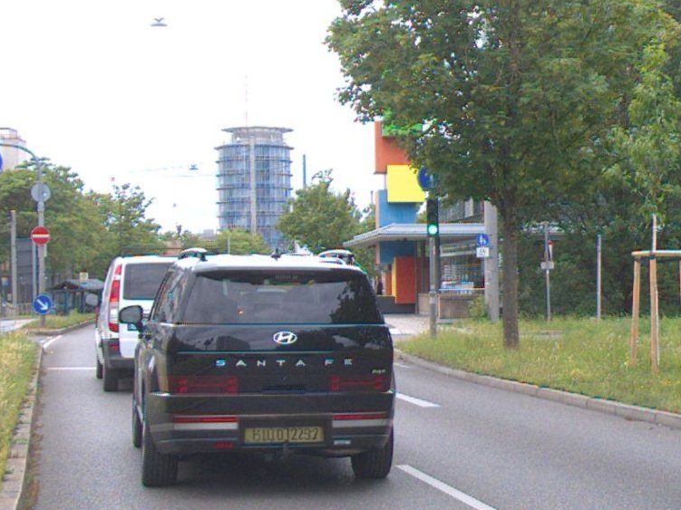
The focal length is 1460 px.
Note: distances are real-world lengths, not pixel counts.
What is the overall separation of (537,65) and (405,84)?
3.41 metres

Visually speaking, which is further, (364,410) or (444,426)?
(444,426)

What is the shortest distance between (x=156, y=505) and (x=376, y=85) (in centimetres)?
1861

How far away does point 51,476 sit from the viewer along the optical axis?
11998 millimetres

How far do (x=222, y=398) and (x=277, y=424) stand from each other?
42 cm

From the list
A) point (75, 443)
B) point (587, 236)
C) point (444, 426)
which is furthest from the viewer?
point (587, 236)

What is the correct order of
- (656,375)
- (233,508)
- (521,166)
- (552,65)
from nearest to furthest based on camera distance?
(233,508) < (656,375) < (552,65) < (521,166)

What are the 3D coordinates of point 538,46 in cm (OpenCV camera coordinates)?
(349, -355, 2591)

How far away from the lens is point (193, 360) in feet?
33.7

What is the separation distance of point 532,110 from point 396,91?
363cm

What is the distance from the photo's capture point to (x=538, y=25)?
25063 mm

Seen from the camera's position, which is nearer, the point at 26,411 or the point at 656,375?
the point at 26,411

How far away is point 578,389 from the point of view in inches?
745

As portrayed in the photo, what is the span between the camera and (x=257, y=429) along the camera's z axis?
10.0 meters

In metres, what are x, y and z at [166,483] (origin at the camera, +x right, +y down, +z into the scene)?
(-1.24, 1.58, 10.89)

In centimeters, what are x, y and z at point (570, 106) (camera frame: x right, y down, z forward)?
(394, -245, 2500)

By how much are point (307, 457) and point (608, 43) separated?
660 inches

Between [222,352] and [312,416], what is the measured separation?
29.4 inches

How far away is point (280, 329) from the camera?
10194mm

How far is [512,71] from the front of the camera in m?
26.0

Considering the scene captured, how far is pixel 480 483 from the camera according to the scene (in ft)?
37.0

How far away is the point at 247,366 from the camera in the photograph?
1011cm

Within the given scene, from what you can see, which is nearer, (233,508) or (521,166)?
(233,508)
